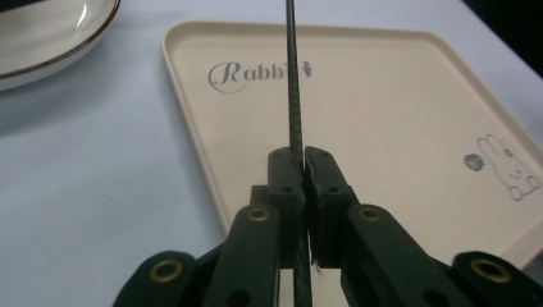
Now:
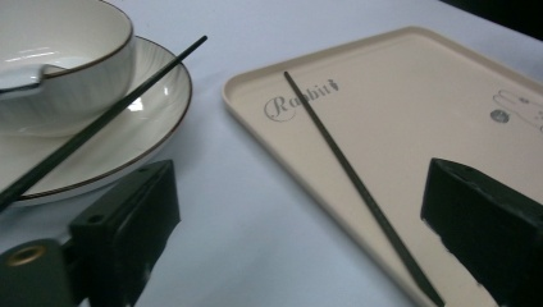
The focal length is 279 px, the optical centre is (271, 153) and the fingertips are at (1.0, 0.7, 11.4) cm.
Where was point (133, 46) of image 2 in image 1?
out of view
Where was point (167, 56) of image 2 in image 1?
out of view
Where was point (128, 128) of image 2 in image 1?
[23, 40]
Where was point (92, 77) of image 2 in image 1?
out of view
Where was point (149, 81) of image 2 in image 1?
out of view
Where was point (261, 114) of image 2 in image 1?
[203, 76]
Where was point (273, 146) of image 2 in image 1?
[192, 117]
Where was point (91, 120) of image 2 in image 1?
out of view
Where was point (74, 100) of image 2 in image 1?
out of view
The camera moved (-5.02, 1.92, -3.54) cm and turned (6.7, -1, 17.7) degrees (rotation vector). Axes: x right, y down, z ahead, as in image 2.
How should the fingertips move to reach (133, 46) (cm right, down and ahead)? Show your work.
In image 1: out of view, so can't triangulate
Depth: about 18.1 cm
Right of the camera = (x - centre x) * depth / focal length = (133 - 271) * 18.1 / 279 = -9.0 cm
Down from the camera = (y - centre y) * depth / focal length = (46 - 153) * 18.1 / 279 = -6.9 cm
From the fingertips = (right, down, depth) - fingertips = (-9.0, -6.9, 18.1) - (1.0, 0.7, 11.4) = (-10.0, -7.6, 6.7) cm
Would closing now pinch that exact spot? no
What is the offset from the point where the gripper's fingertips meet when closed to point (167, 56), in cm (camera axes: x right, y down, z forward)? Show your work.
In image 1: out of view, so can't triangulate
Depth: about 24.0 cm
Right of the camera: about -9.1 cm
Down from the camera: about -8.4 cm
From the fingertips = (right, down, depth) - fingertips = (-9.1, -8.4, 24.0) - (1.0, 0.7, 11.4) = (-10.1, -9.1, 12.6) cm
Would closing now pinch that exact spot? no
